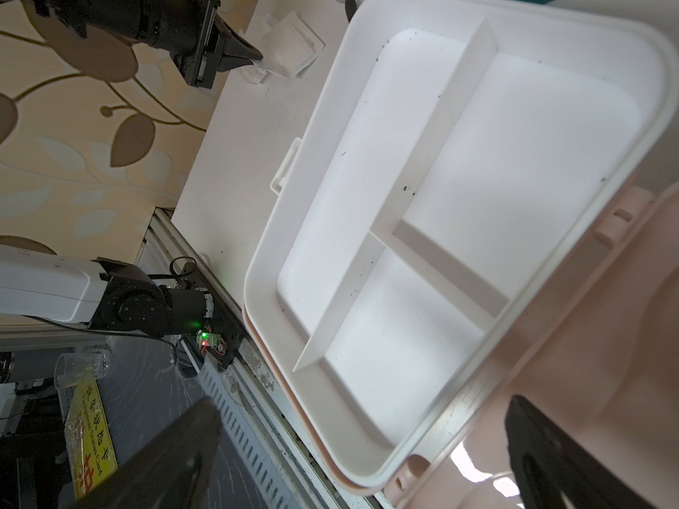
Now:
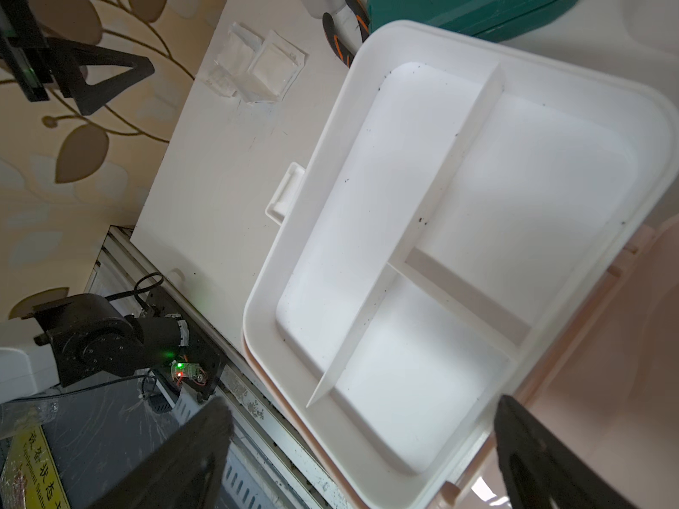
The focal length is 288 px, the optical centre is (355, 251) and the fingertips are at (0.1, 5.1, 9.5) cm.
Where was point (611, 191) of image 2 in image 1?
[605, 151]
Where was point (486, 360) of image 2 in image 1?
[463, 334]
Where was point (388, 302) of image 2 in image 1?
[376, 274]
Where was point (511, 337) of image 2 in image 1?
[488, 309]
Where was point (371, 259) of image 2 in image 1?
[356, 229]
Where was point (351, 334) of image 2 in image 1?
[336, 304]
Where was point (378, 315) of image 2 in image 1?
[366, 287]
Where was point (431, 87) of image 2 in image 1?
[426, 53]
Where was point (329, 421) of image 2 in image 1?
[314, 388]
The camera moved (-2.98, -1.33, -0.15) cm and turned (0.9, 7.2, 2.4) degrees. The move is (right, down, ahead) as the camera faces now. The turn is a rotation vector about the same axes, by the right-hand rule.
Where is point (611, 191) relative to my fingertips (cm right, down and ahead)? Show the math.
Match in image 1: (605, 151)
Lens distortion: small
With the camera's turn undone = (605, 151) rotated by (-0.9, -7.2, -2.4) degrees = (543, 156)
Shift in x = 543 − 611 = -68 px
Pixels from centre = 543 − 355 = 188 px
Depth = (focal length × move right − pixels from centre × move ahead) / shift = (288 × (-2.98) − 188 × (-0.15)) / (-68) = (-858.24 − (-28.2)) / (-68) = -830.04 / (-68) = 12.2 cm
Right of the camera = (x − centre x) × depth / focal length = (611 − 355) × 12.2 / 288 = 10.8 cm
Down from the camera = (y − centre y) × depth / focal length = (191 − 251) × 12.2 / 288 = -2.5 cm
From the fingertips = (right, down, depth) − fingertips = (10.8, -2.5, 12.2) − (0.1, 5.1, 9.5) = (10.7, -7.6, 2.7) cm
Would closing now pinch that exact spot? no
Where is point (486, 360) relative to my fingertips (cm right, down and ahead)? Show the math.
Match in image 1: (463, 334)
Lens distortion: small
With the camera's turn undone = (463, 334) rotated by (-0.9, -7.2, -2.4) degrees = (427, 332)
Shift in x = 427 − 486 = -59 px
Pixels from centre = 427 − 355 = 72 px
Depth = (focal length × move right − pixels from centre × move ahead) / shift = (288 × (-2.98) − 72 × (-0.15)) / (-59) = (-858.24 − (-10.8)) / (-59) = -847.44 / (-59) = 14.4 cm
Right of the camera ≈ 6.5 cm
Down from the camera ≈ 5.1 cm
From the fingertips = (right, down, depth) − fingertips = (6.5, 5.1, 14.4) − (0.1, 5.1, 9.5) = (6.4, 0.0, 4.9) cm
Would closing now pinch that exact spot? no
